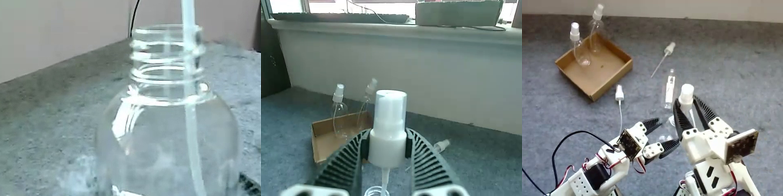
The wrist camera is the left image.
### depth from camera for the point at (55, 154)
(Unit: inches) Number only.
14.5

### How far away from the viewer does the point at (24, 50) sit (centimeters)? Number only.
55.2

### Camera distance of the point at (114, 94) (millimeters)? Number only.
496

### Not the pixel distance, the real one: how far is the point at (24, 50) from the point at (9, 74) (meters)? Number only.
0.044

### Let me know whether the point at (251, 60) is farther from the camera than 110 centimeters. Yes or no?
no

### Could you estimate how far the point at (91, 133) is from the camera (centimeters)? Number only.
40.5

